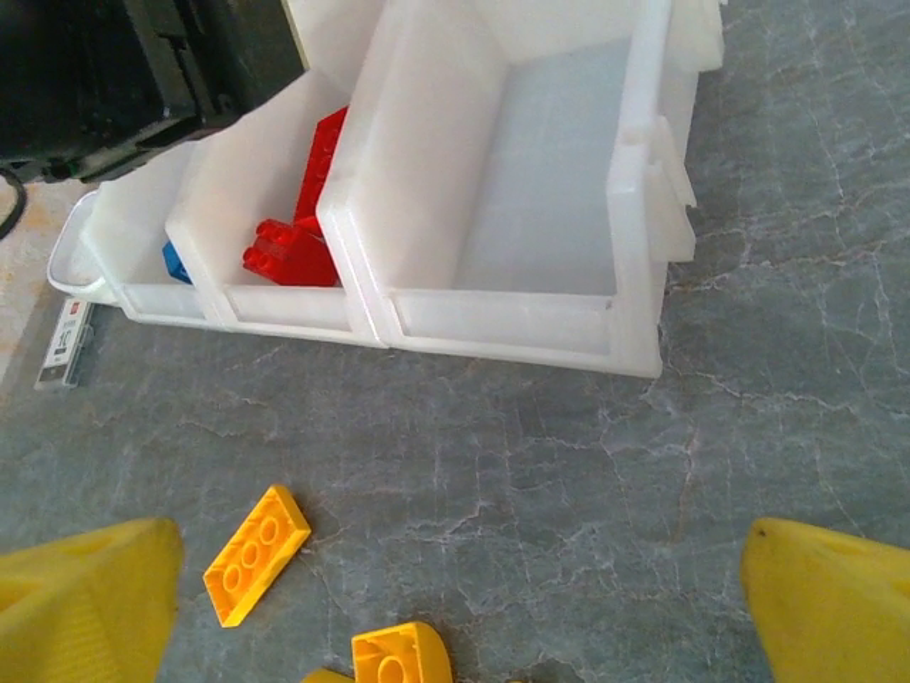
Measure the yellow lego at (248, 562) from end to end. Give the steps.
True span ≈ 6.7 cm
Edges: (215, 607), (295, 503)
Span in the image = √((295 − 215)² + (607 − 503)²) = 131 px
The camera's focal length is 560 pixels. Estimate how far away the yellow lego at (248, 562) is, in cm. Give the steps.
Distance from the camera = focal length × true span / span in the image = 560 × 6.7 / 131 = 28.6 cm
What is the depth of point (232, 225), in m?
0.30
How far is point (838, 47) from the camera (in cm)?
21.4
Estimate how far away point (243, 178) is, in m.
0.30
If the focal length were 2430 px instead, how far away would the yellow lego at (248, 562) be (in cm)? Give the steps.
Distance from the camera = focal length × true span / span in the image = 2430 × 6.7 / 131 = 124.3 cm
